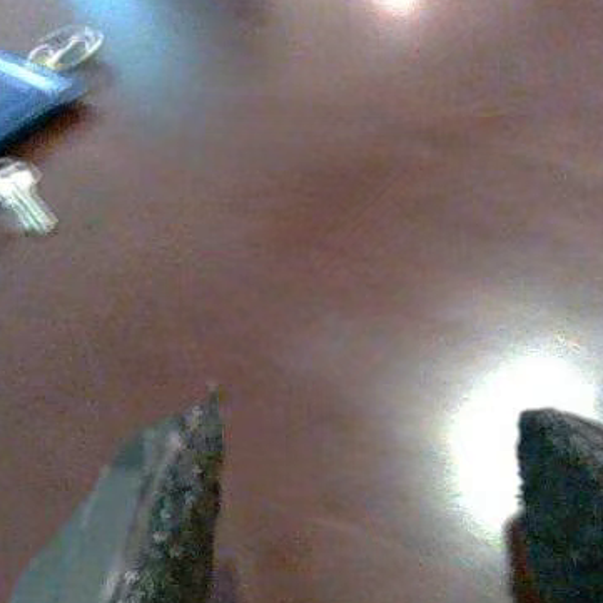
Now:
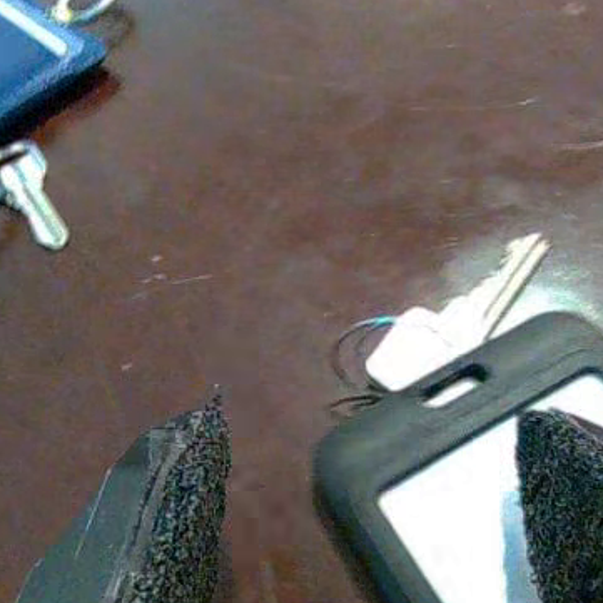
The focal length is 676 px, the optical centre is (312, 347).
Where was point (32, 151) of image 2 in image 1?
[23, 165]
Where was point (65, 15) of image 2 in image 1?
[57, 68]
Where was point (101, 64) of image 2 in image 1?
[83, 98]
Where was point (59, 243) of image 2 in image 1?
[45, 231]
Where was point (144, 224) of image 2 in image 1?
[118, 210]
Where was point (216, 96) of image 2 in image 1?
[182, 113]
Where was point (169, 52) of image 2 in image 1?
[144, 86]
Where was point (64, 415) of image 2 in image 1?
[45, 355]
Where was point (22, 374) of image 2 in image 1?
[10, 330]
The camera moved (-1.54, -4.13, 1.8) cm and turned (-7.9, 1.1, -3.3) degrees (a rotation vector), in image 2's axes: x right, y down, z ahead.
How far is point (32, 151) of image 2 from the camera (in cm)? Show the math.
Match in image 1: (23, 165)
Lens distortion: small
Corrected for the turn = (23, 165) rotated by (7.9, -1.1, 3.3) degrees = (7, 40)
Shift in y = 40 - 151 = -111 px
Pixels from centre = 40 - 347 = -307 px
Depth = (focal length * move down - pixels from centre * move ahead) / shift = (676 * (-4.13) - (-307) * 1.8) / (-111) = (-2791.88 - (-552.6)) / (-111) = -2239.28 / (-111) = 20.2 cm
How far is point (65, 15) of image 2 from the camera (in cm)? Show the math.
Match in image 1: (57, 68)
Lens distortion: small
Corrected for the turn = (57, 68) rotated by (7.9, -1.1, 3.3) degrees = (44, -67)
Shift in y = -67 - 15 = -82 px
Pixels from centre = -67 - 347 = -414 px
Depth = (focal length * move down - pixels from centre * move ahead) / shift = (676 * (-4.13) - (-414) * 1.8) / (-82) = (-2791.88 - (-745.2)) / (-82) = -2046.68 / (-82) = 25.0 cm
